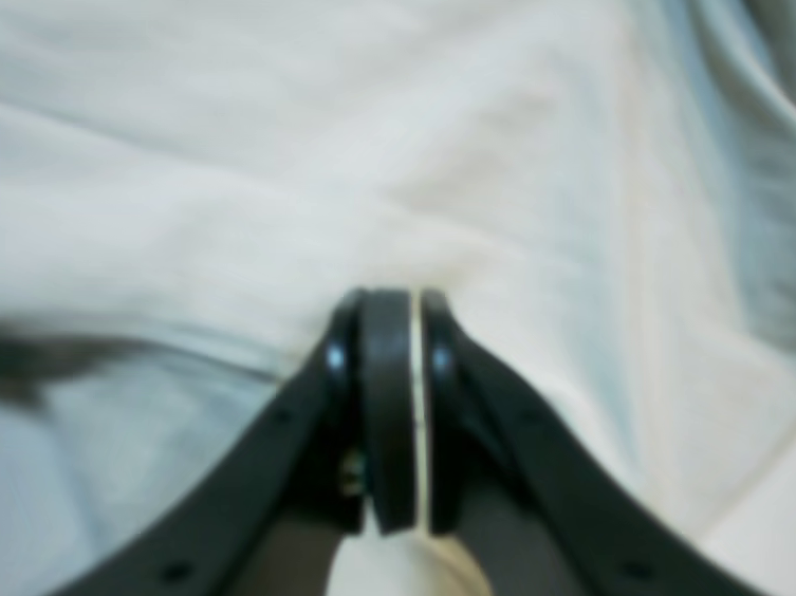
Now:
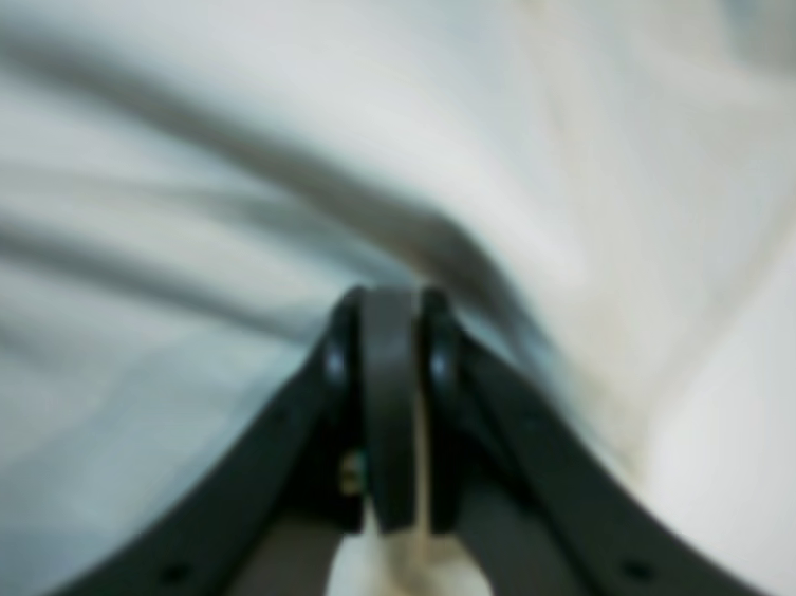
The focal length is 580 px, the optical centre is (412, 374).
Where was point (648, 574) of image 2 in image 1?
on the gripper
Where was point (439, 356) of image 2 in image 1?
on the gripper
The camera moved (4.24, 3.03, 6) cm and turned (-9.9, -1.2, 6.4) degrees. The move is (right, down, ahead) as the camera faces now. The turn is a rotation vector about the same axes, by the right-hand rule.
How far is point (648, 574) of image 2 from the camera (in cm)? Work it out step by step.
Match in image 1: it moves with the camera, so can't triangulate
Depth ≈ 5.8 cm
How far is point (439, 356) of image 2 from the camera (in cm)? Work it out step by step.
Match in image 1: it moves with the camera, so can't triangulate
Depth ≈ 9.7 cm
